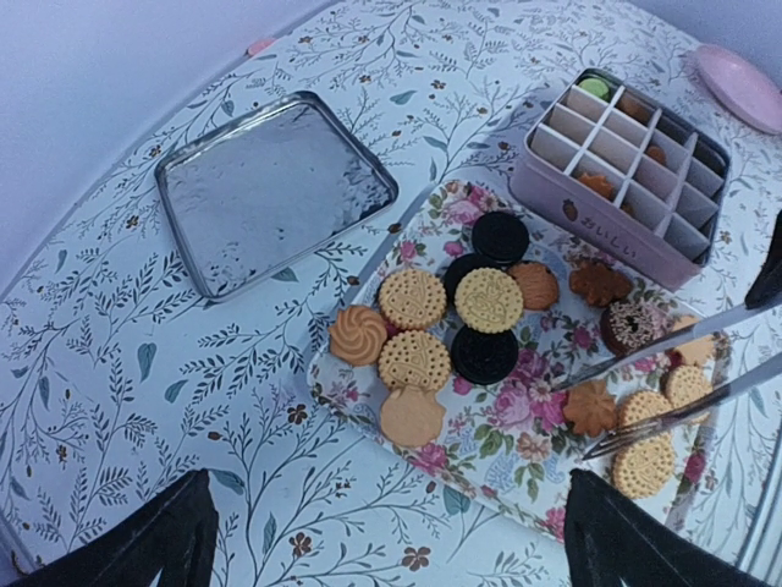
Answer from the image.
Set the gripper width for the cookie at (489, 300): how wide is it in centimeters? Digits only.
5
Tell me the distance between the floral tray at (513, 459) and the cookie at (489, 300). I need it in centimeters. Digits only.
11
